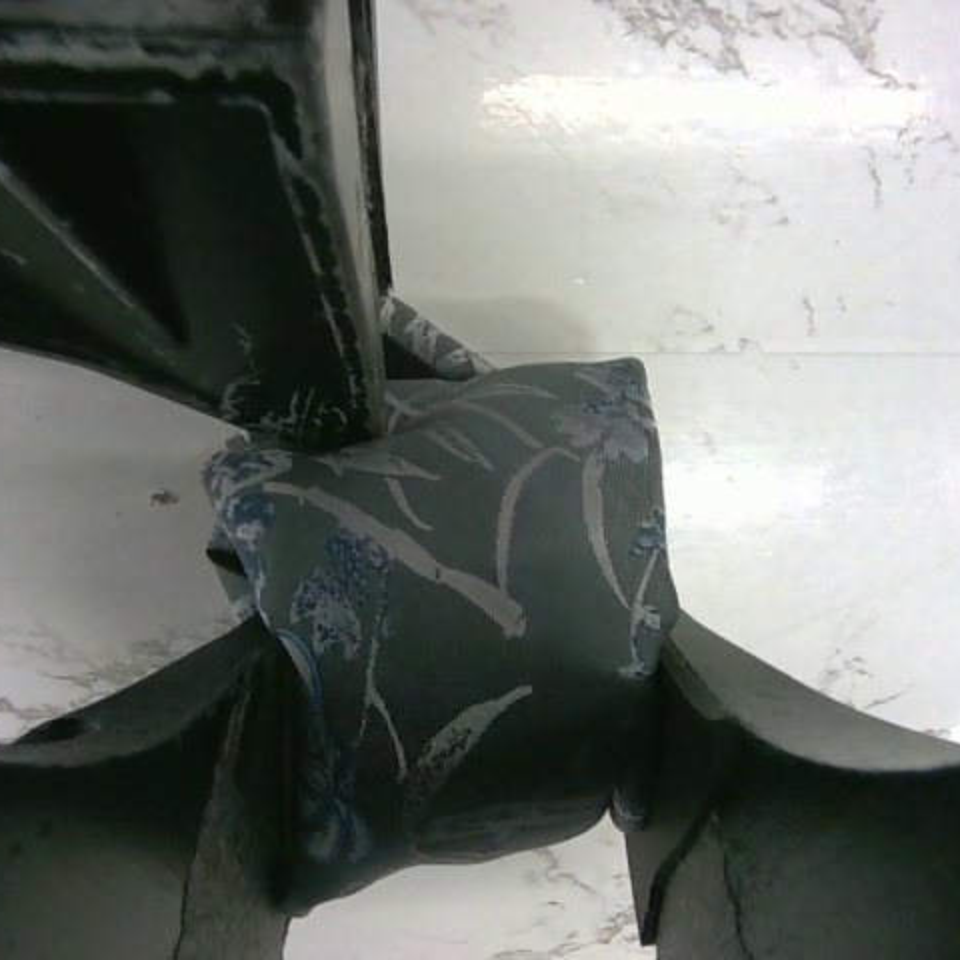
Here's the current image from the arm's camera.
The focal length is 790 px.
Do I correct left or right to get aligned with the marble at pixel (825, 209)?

right

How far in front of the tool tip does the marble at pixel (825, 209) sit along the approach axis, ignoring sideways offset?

about 4.9cm

